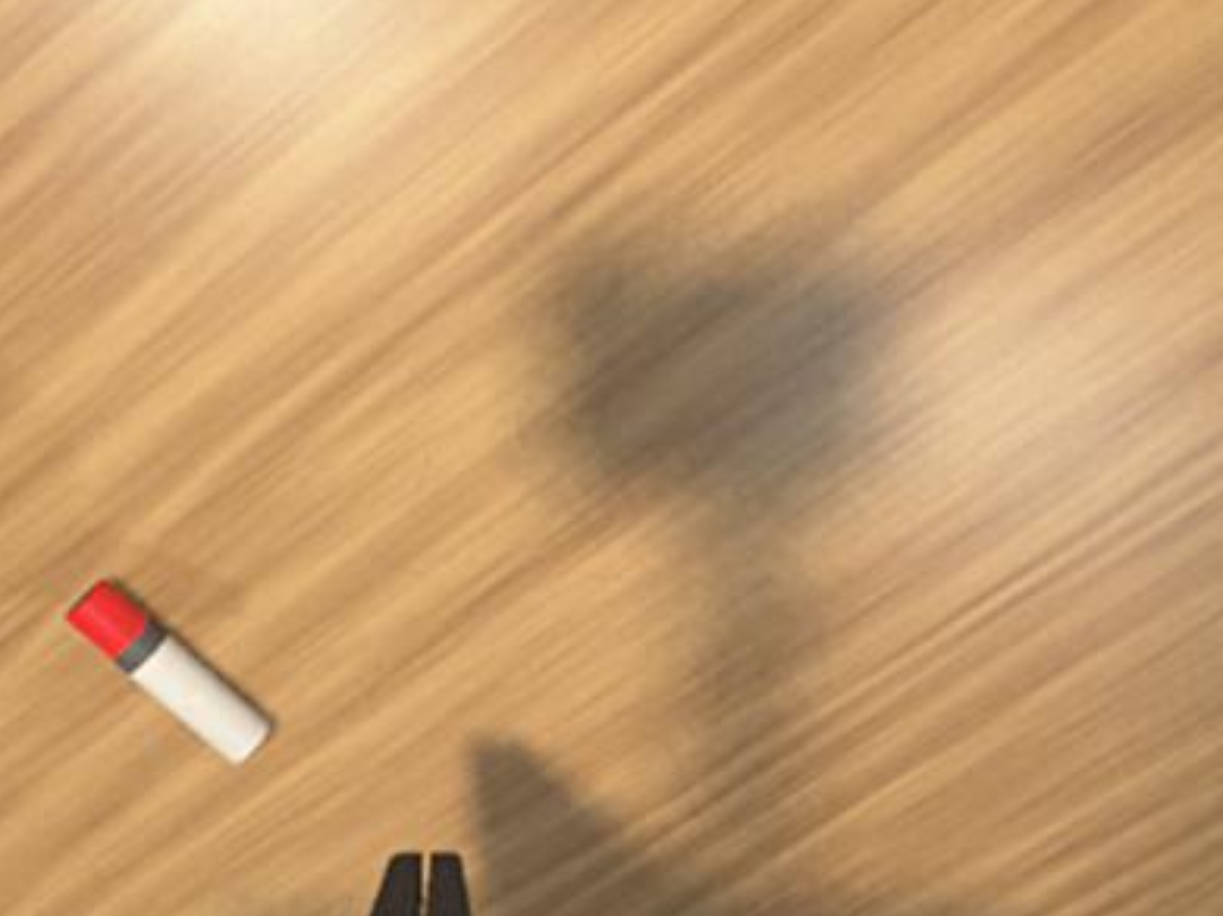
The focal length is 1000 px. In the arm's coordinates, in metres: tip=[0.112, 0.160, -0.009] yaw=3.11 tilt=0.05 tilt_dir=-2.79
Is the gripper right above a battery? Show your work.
Battery: pixel (167, 669)
Going straight down, the gripper lands at: (432, 663)
Offset right in the image ≈ -0.049 m
Offset up in the image ≈ 0.005 m
Image right, in the arm's axes = (cos(yaw), sin(yaw)) = (cos(3.11), sin(3.11)) = (-1.000, 0.032)
Image up, in the arm's axes = (-sin(yaw), cos(yaw)) = (-0.032, -1.000)
Move = offset right × image right + offset up × image up = -0.049 × (-1.000, 0.032) + 0.005 × (-0.032, -1.000) = (0.049, -0.007) m
Goal = tip + move = (0.112, 0.160) + (0.049, -0.007) = (0.161, 0.153) m
Length of the move = √(0.049² + (-0.007)²) = 0.049 m
Lined up (within 0.02 m)? 0.049 ≥ 0.02, so no
